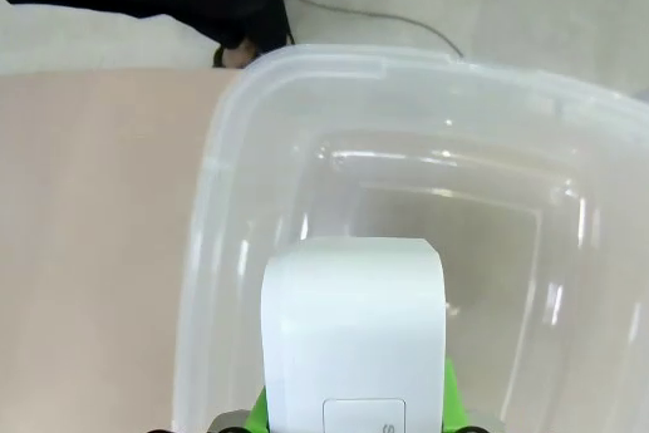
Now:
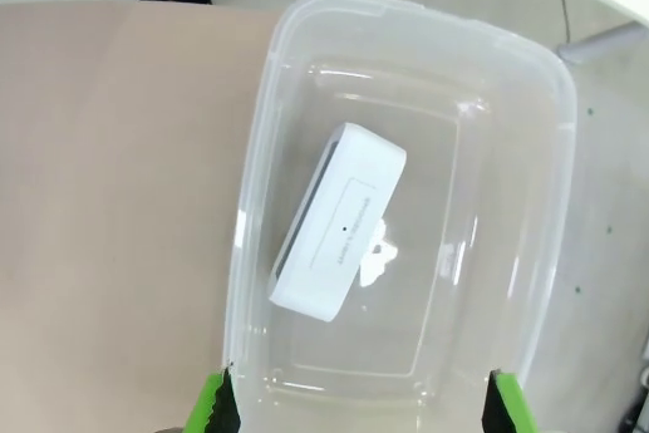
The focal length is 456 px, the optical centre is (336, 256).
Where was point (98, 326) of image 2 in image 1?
out of view
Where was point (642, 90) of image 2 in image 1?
out of view
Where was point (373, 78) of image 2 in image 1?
[413, 158]
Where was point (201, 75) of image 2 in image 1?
[189, 163]
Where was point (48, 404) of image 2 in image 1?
out of view
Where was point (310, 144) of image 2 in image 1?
hidden
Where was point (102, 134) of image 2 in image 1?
[88, 235]
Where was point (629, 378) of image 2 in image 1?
out of view
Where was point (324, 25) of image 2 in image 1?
[306, 98]
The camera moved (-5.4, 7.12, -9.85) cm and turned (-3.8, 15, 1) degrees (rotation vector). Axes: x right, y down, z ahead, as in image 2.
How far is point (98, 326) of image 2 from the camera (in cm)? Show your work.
In image 1: out of view, so can't triangulate
Depth ≈ 36.2 cm
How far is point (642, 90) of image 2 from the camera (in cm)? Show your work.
In image 1: out of view, so can't triangulate
Depth ≈ 131.7 cm
